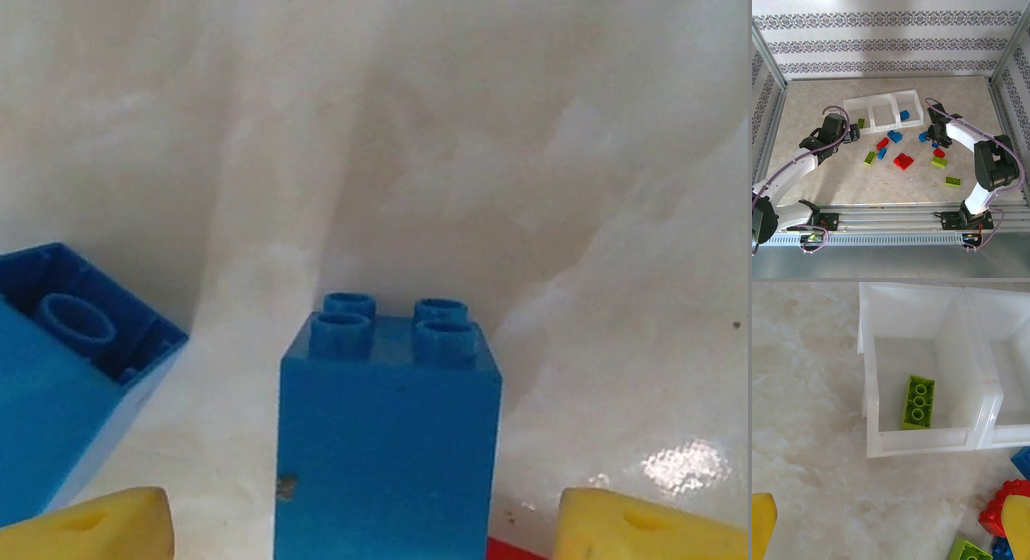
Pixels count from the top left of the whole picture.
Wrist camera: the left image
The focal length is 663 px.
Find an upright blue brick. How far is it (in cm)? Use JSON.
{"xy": [384, 475], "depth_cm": 9.6}
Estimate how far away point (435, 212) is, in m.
0.121
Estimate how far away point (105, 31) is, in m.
0.119
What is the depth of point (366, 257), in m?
0.123
